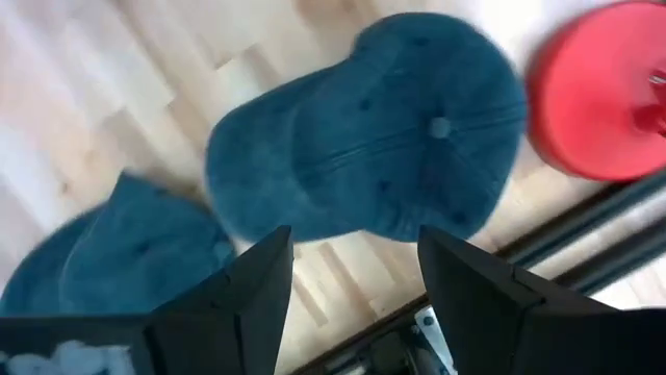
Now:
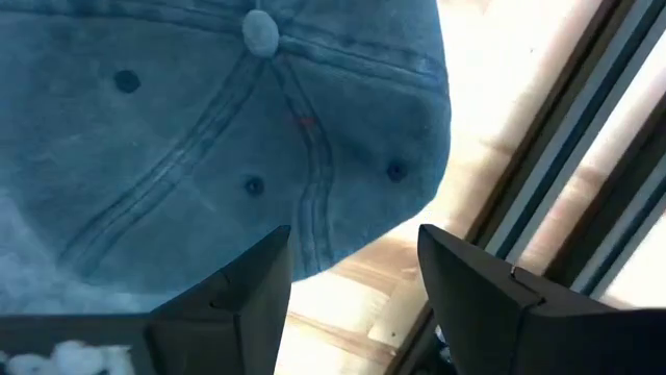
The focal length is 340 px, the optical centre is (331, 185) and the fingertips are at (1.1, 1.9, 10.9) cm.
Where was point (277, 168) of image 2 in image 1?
[399, 184]
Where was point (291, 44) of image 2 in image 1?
[450, 142]
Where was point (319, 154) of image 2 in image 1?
[422, 193]
